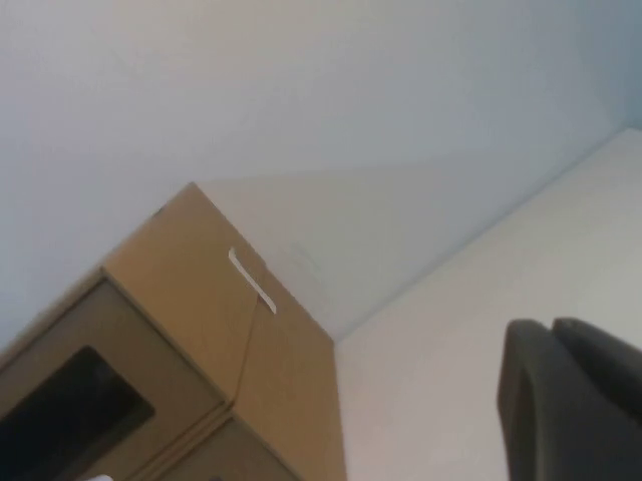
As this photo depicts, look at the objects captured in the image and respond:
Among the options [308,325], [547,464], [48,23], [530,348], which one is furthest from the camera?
[308,325]

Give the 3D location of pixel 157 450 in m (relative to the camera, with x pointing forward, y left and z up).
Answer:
(0.472, 0.120, -0.157)

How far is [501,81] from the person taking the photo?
2.391ft

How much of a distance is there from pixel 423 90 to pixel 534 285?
276 millimetres

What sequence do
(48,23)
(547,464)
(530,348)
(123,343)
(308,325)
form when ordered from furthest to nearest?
(308,325), (48,23), (123,343), (530,348), (547,464)

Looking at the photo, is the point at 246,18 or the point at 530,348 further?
the point at 246,18

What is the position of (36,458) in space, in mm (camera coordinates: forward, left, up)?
(497, 224, -172)

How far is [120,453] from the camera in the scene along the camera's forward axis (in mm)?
478

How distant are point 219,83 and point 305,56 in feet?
0.341

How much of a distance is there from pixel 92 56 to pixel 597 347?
0.688 m

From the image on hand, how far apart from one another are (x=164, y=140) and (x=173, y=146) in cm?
1.2

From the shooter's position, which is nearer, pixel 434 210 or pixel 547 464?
pixel 547 464

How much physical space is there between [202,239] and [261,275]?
4.97 inches

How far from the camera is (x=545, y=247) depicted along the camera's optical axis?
63.1cm

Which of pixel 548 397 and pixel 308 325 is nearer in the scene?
pixel 548 397

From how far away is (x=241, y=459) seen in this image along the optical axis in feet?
1.525

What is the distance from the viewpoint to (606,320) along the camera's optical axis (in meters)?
0.472

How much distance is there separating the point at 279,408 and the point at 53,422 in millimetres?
179

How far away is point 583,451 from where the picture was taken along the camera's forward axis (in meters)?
0.070

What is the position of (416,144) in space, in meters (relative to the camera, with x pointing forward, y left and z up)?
(0.749, -0.128, 0.127)

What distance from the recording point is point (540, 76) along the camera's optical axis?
0.730 m

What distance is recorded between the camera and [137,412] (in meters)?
0.468

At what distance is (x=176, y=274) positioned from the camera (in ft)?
1.697
